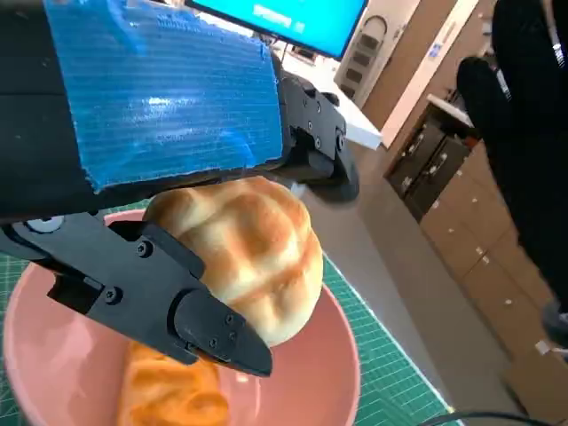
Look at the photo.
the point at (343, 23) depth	1.23 metres
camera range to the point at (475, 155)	2.40 metres
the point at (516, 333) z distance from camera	1.87 metres
